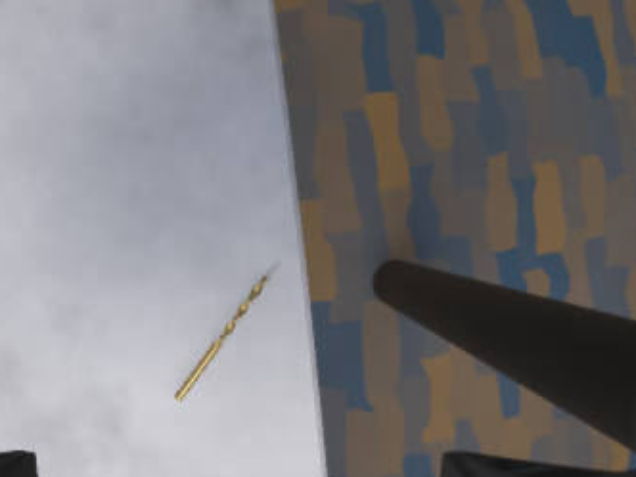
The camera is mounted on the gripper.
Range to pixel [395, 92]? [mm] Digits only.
1141
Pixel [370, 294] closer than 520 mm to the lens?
no
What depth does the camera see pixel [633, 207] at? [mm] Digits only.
1215
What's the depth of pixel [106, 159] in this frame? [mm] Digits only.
191
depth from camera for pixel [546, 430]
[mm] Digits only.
1205
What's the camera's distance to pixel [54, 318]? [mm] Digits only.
190
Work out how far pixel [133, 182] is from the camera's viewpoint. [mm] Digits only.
192
